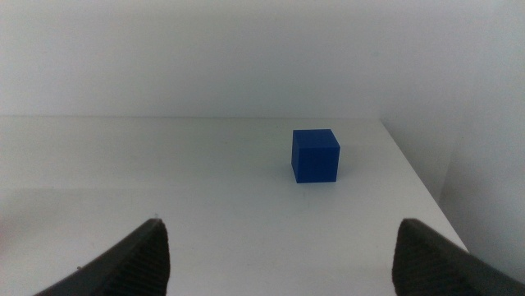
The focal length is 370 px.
width of the blue cube (mm) = 57
